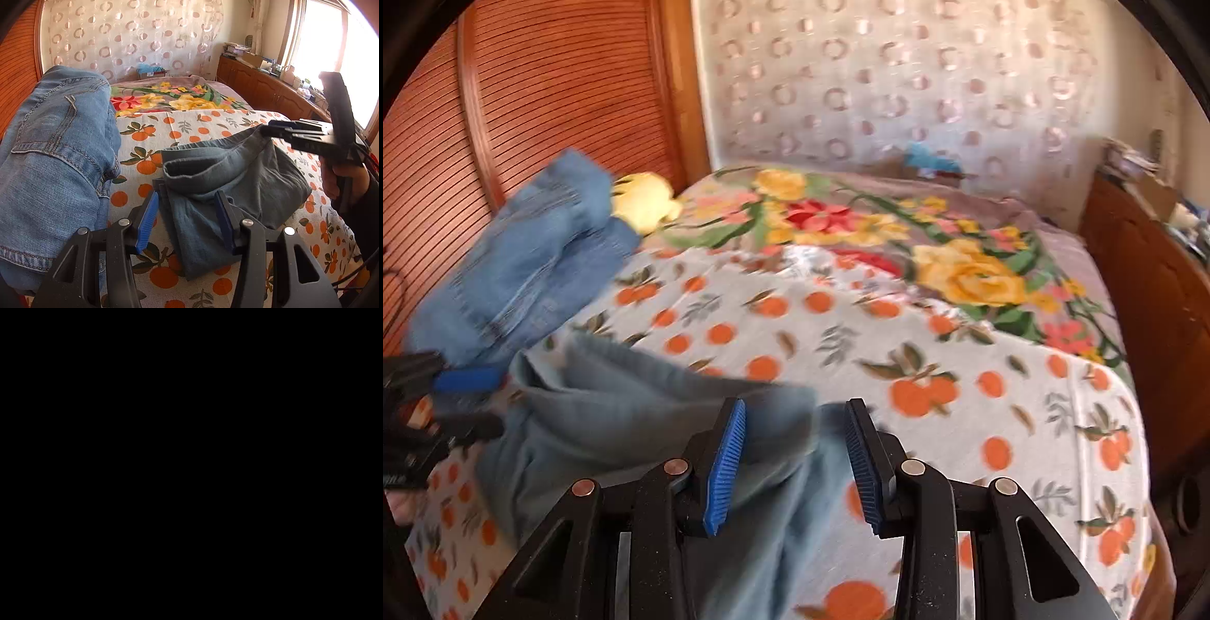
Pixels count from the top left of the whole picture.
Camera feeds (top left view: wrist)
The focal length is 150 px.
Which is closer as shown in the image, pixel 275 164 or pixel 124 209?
pixel 124 209

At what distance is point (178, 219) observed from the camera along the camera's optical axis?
133 millimetres

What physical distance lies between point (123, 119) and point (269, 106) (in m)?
1.545

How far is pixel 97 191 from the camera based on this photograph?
0.100m

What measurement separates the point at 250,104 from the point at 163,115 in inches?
63.96

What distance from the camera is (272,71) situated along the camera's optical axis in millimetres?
1319

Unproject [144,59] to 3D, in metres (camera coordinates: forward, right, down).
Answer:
(1.471, -0.529, -1.250)

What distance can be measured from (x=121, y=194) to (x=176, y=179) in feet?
0.231

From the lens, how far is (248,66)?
54.54 inches

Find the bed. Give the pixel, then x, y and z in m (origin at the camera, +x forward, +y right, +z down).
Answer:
(212, 123), at (0.275, 0.052, -0.070)

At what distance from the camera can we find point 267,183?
6.38 inches

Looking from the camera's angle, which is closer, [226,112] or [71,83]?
[71,83]

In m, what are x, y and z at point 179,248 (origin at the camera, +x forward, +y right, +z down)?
(0.127, -0.006, 0.089)

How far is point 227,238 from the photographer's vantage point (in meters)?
0.072

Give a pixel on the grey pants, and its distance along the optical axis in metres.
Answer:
[227, 175], 0.160 metres

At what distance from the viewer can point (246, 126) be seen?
292 mm

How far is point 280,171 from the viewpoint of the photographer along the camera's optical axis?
17.6 centimetres

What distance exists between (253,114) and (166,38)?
5.803ft

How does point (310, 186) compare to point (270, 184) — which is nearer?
point (270, 184)
